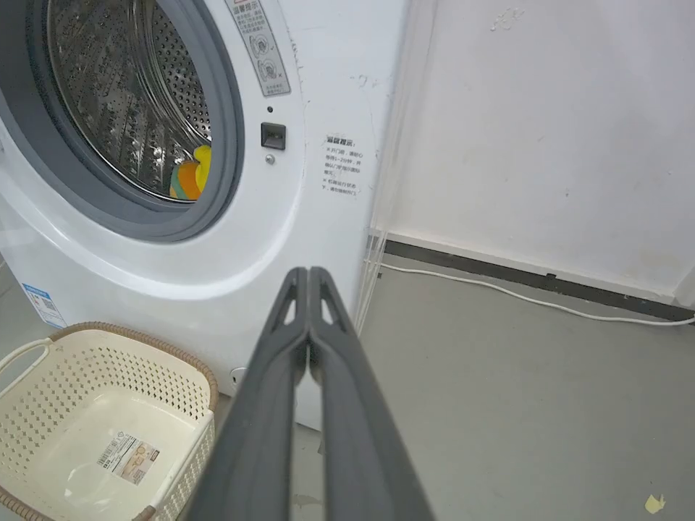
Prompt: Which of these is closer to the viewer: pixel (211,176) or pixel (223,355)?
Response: pixel (211,176)

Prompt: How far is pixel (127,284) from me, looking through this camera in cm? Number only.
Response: 47.1

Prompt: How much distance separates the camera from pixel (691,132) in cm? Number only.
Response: 66.6

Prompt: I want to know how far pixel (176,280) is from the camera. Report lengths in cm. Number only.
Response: 45.6

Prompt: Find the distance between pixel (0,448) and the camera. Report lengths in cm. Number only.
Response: 41.1

